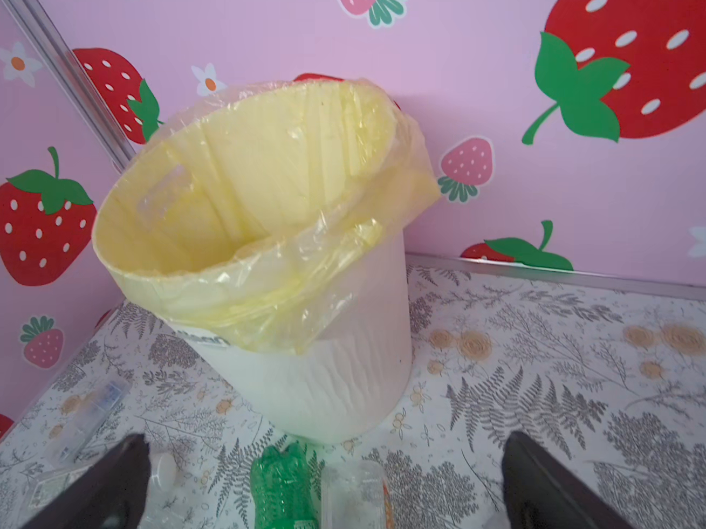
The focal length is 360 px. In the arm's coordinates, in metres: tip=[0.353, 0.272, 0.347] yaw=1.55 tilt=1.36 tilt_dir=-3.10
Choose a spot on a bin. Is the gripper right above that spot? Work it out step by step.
Bin: pixel (319, 376)
Going straight down, the gripper lands: below the picture
Error right in the picture: about -0.049 m
Error up in the picture: about 0.136 m
Picture right, in the arm's axes = (cos(yaw), sin(yaw)) = (cos(1.55), sin(1.55)) = (0.021, 1.000)
Picture up, in the arm's axes = (-sin(yaw), cos(yaw)) = (-1.000, 0.021)
Move = error right * picture right + error up * picture up = -0.049 * (0.021, 1.000) + 0.136 * (-1.000, 0.021) = (-0.137, -0.046) m
Goal = tip + move = (0.353, 0.272) + (-0.137, -0.046) = (0.216, 0.226) m
Distance to move = sqrt((-0.137)^2 + (-0.046)^2) = 0.145 m
Lined up (within 0.02 m)? 0.145 >= 0.02, so no
